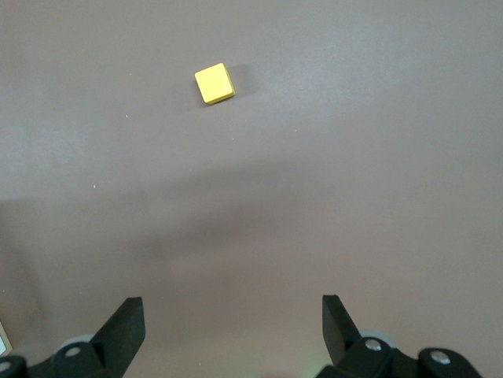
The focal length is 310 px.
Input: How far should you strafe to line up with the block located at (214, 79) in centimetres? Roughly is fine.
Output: Left: 5 centimeters.
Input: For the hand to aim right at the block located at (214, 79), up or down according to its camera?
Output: Up.
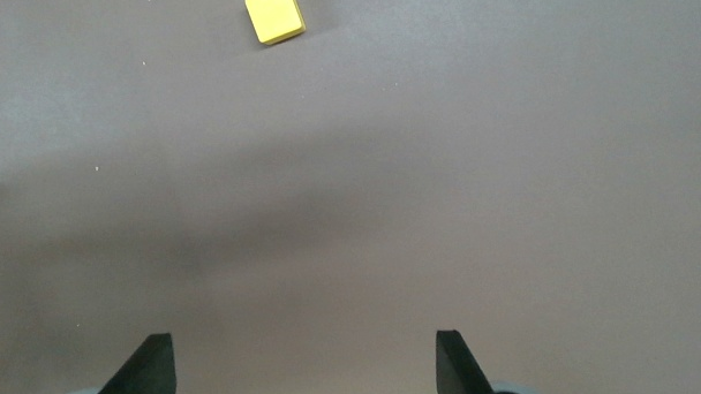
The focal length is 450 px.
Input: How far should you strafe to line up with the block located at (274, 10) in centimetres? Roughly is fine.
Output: Left: 5 centimeters.
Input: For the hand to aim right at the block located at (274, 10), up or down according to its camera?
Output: Up.
